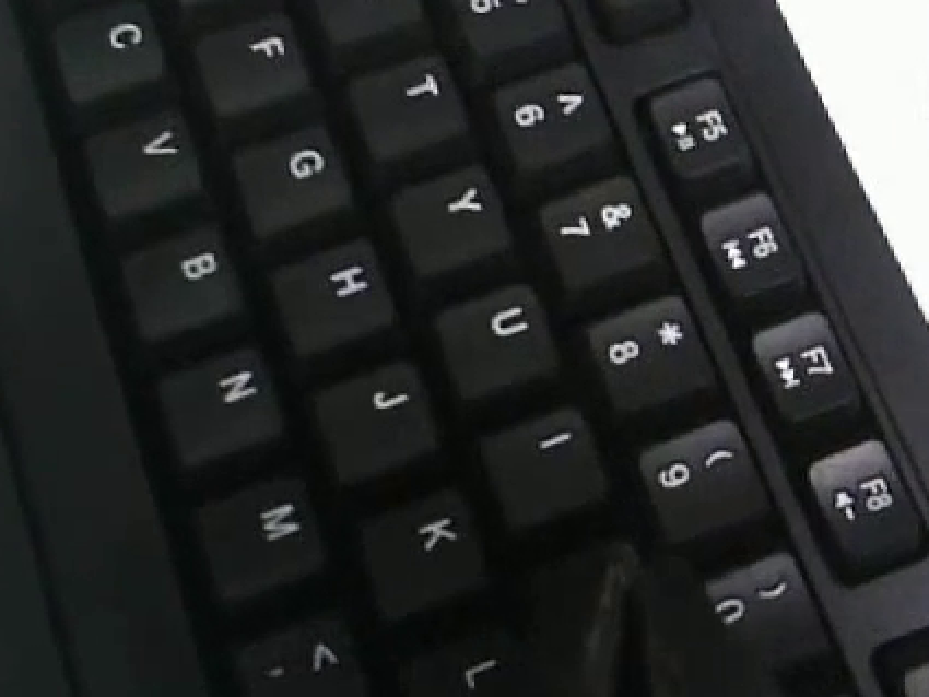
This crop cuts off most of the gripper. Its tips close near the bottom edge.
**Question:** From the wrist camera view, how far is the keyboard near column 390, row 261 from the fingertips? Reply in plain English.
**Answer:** 0.068 m from the fingertips.

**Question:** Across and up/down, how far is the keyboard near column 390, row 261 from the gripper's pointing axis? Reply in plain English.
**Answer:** Move 0.032 m to the left and 0.038 m up.

